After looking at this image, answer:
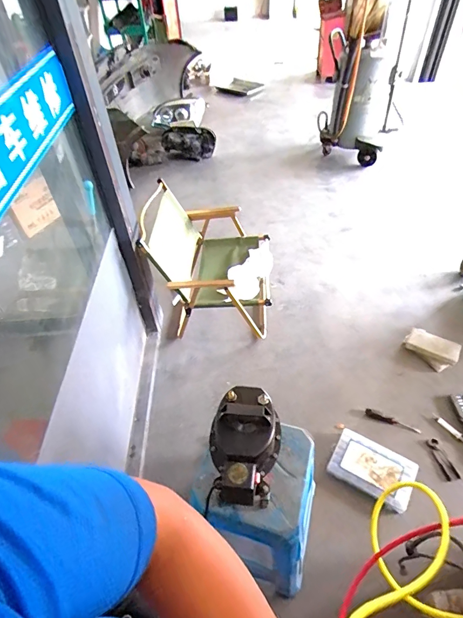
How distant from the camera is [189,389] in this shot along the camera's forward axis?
1.660 m

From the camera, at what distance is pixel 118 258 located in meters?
1.504

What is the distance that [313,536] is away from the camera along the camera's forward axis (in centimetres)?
127.4

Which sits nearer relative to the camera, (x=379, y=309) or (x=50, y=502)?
(x=50, y=502)

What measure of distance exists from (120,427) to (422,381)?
1284mm

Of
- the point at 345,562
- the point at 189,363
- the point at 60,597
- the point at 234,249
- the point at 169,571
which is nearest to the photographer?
the point at 60,597

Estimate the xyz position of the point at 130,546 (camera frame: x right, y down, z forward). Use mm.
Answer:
(-72, 168, 264)

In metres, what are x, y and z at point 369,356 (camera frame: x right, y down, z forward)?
(0.700, 0.242, 1.898)

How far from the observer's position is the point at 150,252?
4.939 feet

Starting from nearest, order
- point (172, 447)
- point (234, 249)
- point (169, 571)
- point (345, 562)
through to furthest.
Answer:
point (169, 571)
point (345, 562)
point (172, 447)
point (234, 249)

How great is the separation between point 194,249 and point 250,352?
2.114 feet

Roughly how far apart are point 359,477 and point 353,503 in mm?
89

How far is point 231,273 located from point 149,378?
62.5cm

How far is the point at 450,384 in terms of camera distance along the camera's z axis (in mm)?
1643

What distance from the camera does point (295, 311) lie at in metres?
2.006

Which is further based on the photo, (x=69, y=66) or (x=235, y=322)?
(x=235, y=322)

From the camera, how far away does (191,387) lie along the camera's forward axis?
5.436 feet

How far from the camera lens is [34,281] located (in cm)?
185.9

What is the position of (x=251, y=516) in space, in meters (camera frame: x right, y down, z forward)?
(0.046, 0.478, 0.863)

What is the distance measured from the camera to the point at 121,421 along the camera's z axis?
4.600ft

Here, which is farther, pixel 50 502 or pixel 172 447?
pixel 172 447

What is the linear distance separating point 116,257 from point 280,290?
0.968 meters

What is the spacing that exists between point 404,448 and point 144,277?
1.269m
